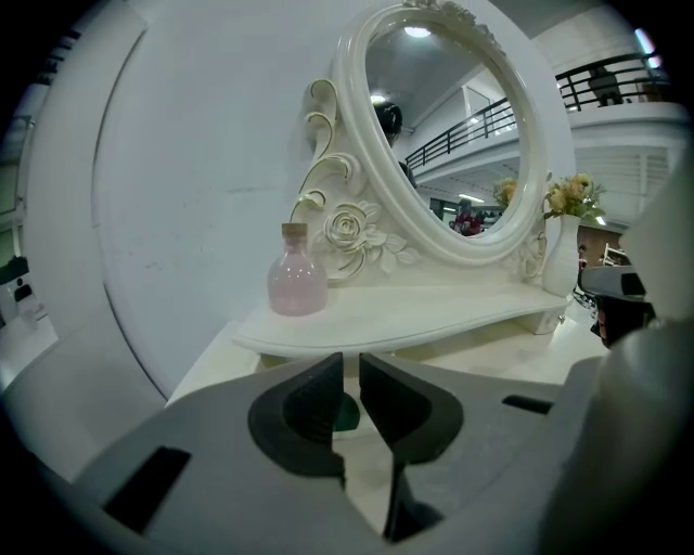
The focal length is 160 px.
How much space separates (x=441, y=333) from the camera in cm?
16.5

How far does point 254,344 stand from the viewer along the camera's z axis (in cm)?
13.5

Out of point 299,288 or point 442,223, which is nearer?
point 299,288

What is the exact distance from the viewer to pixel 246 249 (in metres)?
0.263

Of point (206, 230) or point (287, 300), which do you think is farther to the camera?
point (206, 230)

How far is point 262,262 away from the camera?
273mm

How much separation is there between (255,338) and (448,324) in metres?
0.211

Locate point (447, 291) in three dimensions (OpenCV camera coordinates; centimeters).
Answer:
(17.9, 3.1, 27.2)

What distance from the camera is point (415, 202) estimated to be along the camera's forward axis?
0.728 feet

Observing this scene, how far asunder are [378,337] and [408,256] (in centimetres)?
16.1

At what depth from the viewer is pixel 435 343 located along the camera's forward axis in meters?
0.266

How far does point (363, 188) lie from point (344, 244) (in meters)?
0.087

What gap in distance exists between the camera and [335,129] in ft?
0.604

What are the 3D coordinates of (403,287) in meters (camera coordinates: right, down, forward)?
(0.097, 0.025, 0.282)

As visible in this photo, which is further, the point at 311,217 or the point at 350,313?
the point at 311,217

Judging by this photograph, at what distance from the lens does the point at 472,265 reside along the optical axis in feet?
0.901

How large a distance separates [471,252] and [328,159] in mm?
287

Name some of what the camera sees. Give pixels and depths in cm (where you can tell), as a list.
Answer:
- mirror (455, 142)
- corked pink bottle (297, 283): 17.9 cm
- shelf (434, 317): 19.0 cm
